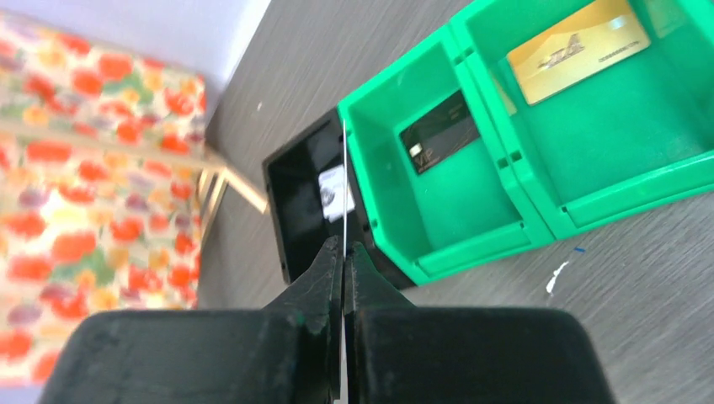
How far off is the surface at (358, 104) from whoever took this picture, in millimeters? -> About 332 millimeters
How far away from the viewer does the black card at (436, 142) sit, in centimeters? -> About 35.9 centimeters
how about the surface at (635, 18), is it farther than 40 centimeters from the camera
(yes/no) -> No
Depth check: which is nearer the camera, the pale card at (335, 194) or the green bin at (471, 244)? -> The green bin
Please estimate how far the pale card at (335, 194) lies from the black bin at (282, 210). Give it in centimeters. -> About 7.1 centimeters
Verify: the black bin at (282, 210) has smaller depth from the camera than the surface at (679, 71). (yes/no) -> No
